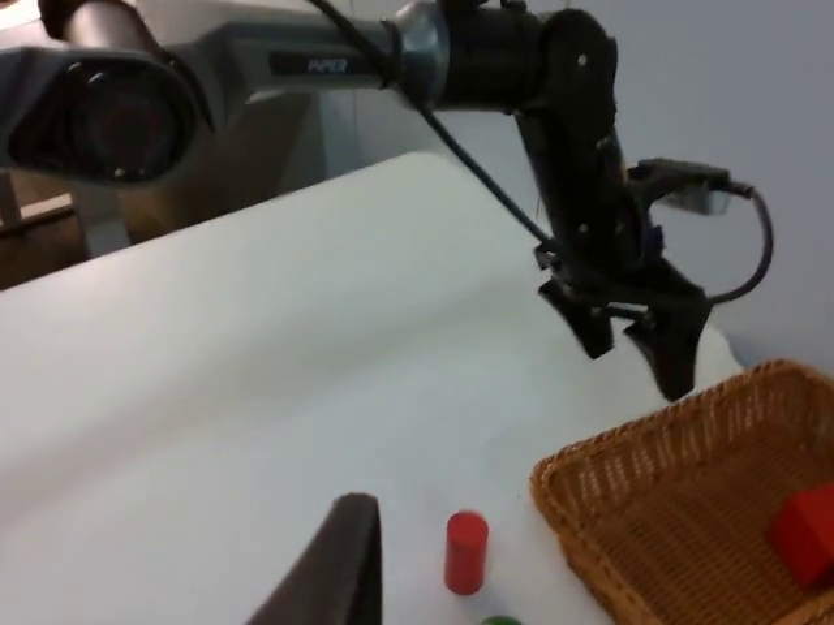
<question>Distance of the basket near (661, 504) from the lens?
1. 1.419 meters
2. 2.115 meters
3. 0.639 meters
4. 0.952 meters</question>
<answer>3. 0.639 meters</answer>
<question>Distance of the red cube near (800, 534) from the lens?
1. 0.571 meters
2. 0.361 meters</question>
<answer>1. 0.571 meters</answer>
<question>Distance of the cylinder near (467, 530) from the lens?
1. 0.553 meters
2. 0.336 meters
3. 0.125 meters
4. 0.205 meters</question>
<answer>1. 0.553 meters</answer>
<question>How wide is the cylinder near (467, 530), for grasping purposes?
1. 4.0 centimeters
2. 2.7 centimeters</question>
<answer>2. 2.7 centimeters</answer>
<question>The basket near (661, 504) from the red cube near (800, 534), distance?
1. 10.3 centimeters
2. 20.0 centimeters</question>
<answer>1. 10.3 centimeters</answer>
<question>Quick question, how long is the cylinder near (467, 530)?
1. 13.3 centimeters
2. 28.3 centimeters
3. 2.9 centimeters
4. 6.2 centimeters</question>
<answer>4. 6.2 centimeters</answer>
